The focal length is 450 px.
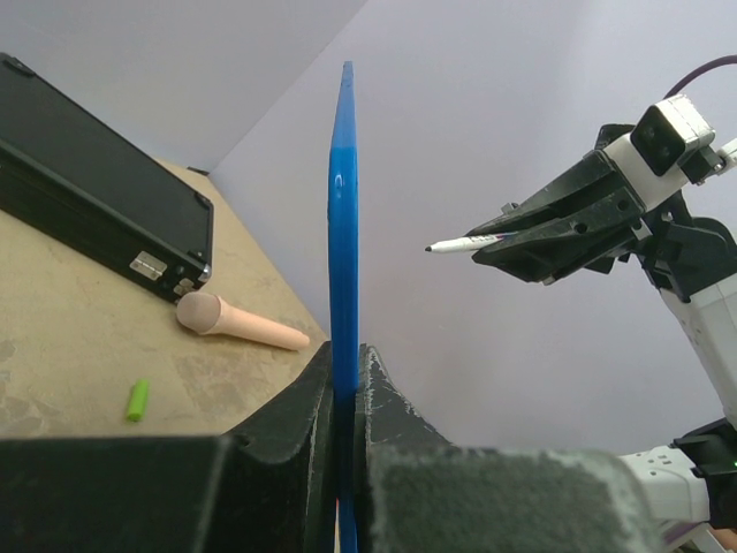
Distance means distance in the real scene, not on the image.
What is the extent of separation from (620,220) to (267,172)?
76.0 cm

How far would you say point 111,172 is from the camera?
510mm

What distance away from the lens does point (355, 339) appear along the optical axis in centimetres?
10.1

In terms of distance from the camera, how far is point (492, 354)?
79.0cm

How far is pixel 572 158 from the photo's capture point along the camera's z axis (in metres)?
0.764

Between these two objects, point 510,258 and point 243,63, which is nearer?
point 510,258

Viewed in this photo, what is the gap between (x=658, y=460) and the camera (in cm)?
47.3

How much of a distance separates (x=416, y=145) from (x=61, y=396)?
2.256ft

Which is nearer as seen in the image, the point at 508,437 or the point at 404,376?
the point at 508,437

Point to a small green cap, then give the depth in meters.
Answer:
(137, 399), 0.389 meters

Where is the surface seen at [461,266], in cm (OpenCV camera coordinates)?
(15.4, -2.4, 81.2)

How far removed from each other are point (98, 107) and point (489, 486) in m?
0.828

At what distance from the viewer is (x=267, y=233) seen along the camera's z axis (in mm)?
931

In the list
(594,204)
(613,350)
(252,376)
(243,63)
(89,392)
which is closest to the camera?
(594,204)

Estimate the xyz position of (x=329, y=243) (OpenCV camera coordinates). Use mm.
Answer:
(-9, -7, 91)

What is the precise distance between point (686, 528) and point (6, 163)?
95.4cm

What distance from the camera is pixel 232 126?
0.908 metres

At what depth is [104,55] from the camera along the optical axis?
628 mm

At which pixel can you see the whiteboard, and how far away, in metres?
(342, 207), 0.088 metres
